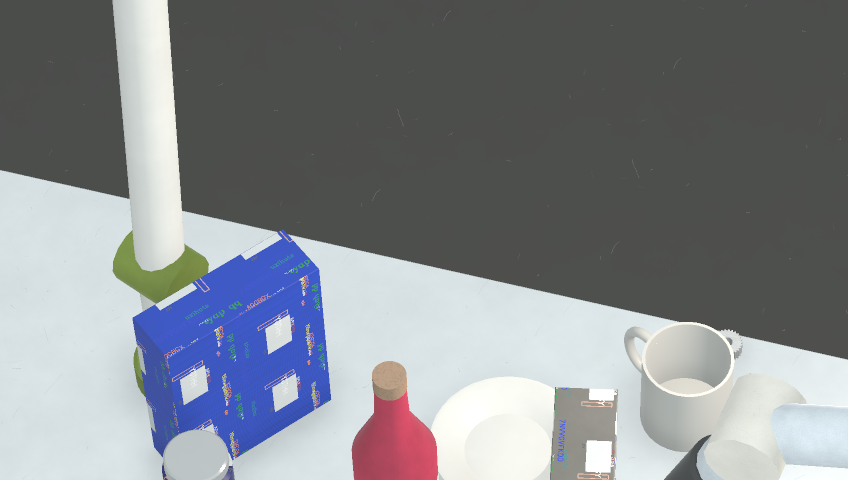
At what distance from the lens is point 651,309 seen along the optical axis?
166.55 inches

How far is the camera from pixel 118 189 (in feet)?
14.35

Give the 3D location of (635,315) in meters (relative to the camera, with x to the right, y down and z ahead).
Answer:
(0.208, 0.074, 3.303)

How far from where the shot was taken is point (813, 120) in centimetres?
440.9

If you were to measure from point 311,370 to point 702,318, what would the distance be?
3.684ft

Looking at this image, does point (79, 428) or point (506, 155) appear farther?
point (506, 155)

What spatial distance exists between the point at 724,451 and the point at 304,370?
0.76 m

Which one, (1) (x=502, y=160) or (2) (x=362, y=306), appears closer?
(2) (x=362, y=306)

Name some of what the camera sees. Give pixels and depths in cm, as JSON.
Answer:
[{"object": "plate", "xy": [496, 431], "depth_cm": 321.9}]

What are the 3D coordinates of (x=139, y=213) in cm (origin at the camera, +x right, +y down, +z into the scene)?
(-25.8, -2.4, 304.9)

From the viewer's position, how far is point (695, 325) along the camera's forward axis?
3180mm

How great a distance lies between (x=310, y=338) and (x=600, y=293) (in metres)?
1.14

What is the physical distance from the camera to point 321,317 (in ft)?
10.31

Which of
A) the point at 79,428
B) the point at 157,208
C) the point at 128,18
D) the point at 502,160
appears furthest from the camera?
the point at 502,160

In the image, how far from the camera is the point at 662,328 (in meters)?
3.18

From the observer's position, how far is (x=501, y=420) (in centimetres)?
322.7

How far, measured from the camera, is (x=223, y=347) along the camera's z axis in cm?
307.3

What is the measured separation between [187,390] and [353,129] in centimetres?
137.6
